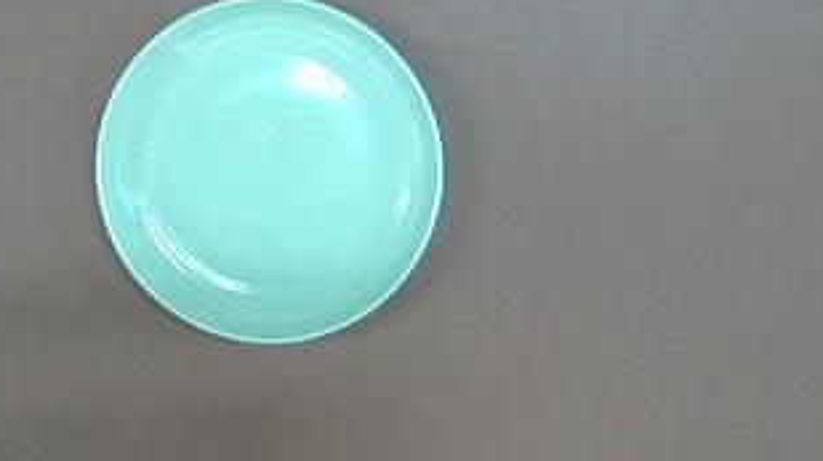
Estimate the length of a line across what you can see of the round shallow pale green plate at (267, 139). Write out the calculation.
Actual size ≈ 19.7 cm
Opposite edges: (97, 169), (440, 169)
Size in pixels = 440 - 97 = 343 px
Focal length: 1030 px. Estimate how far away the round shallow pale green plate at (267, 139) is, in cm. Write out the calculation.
Distance from the camera = focal length × actual size / size in pixels = 1030 × 19.7 / 343 = 59.2 cm
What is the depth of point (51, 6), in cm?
60.3
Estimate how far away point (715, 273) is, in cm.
61.4
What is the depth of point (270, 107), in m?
0.604
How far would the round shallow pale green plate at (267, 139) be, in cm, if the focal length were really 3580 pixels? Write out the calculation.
Distance from the camera = focal length × actual size / size in pixels = 3580 × 19.7 / 343 = 205.6 cm
